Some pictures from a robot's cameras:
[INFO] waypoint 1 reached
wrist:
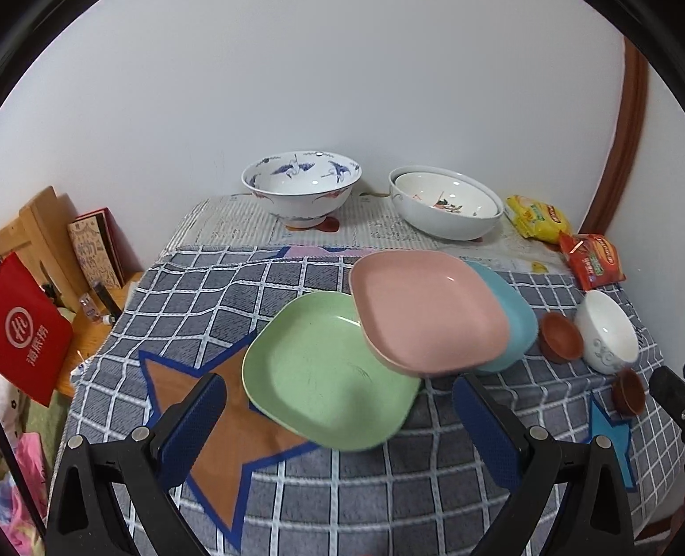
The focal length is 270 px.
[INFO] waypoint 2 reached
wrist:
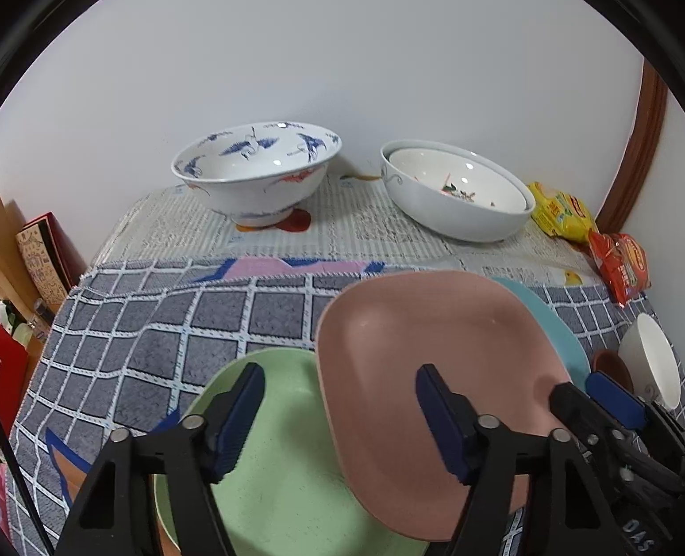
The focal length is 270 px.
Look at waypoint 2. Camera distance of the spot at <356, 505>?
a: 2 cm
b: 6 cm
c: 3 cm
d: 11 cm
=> d: 11 cm
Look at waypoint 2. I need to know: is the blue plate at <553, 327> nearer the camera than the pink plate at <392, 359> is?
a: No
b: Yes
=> a: No
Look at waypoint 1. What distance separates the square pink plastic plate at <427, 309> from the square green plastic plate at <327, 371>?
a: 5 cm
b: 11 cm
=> b: 11 cm
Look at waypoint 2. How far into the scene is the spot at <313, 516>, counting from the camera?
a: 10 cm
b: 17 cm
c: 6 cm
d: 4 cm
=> a: 10 cm
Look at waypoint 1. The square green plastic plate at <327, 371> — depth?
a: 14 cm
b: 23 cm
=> b: 23 cm
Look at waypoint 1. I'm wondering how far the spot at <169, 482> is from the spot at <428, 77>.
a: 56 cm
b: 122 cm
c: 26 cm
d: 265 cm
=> a: 56 cm
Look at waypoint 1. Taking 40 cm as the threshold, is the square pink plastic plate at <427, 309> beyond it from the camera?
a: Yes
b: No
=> b: No
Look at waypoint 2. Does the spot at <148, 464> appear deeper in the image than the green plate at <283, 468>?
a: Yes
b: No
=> b: No
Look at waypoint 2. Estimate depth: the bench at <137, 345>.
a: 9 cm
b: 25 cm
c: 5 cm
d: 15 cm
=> d: 15 cm
